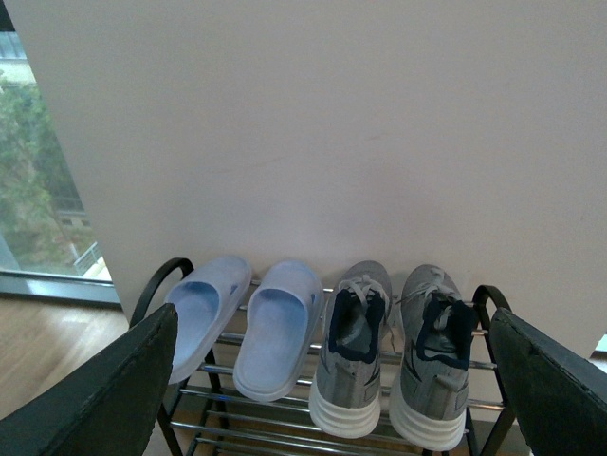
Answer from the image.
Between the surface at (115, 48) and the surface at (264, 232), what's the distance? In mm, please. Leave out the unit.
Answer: 321
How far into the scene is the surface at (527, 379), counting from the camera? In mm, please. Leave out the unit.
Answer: 84
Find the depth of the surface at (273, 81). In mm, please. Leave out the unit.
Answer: 483
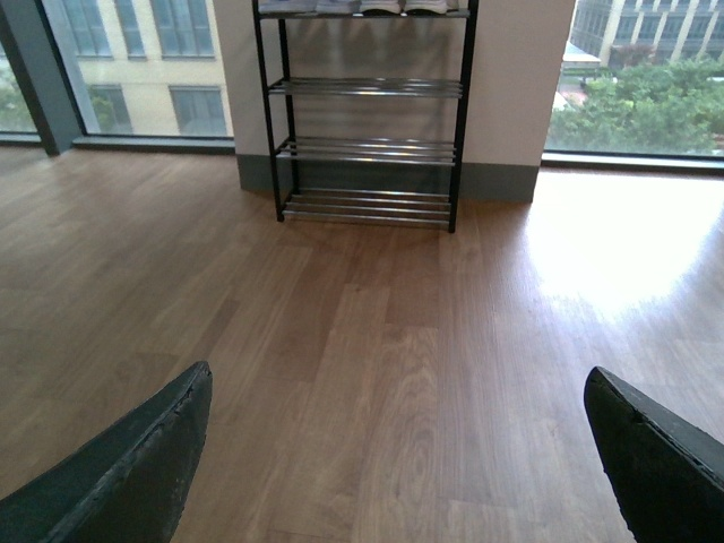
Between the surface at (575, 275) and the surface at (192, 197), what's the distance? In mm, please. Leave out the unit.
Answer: 1207
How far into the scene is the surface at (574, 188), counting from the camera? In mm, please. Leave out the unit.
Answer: 1558
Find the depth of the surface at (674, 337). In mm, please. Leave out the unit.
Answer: 919
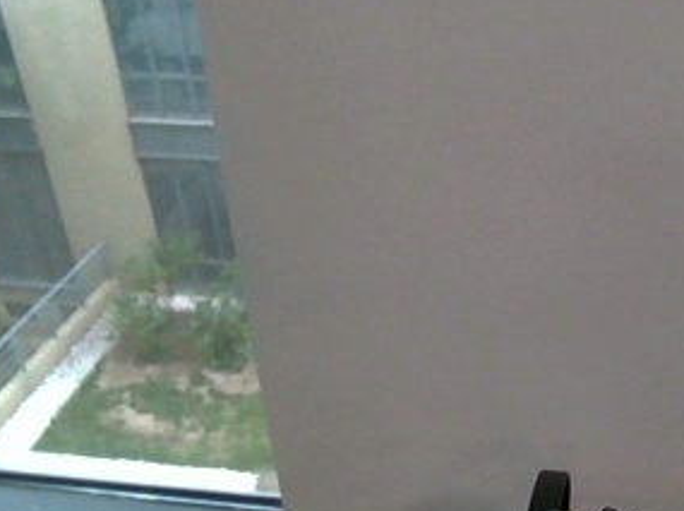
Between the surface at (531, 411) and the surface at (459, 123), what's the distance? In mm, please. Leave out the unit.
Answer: 192
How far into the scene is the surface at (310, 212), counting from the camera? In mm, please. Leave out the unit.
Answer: 567
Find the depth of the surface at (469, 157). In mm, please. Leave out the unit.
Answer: 522
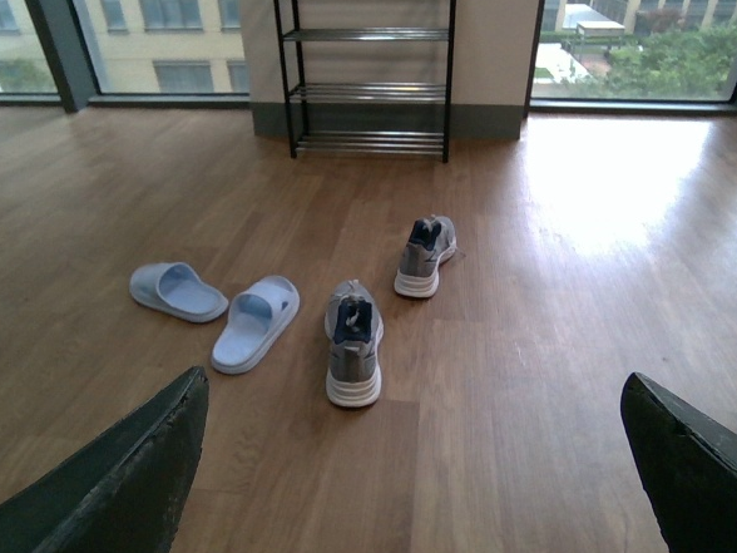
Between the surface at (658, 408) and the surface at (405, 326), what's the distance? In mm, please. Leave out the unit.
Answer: 826
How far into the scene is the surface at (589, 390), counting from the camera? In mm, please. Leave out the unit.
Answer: 774
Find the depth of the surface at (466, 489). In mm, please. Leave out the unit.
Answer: 645
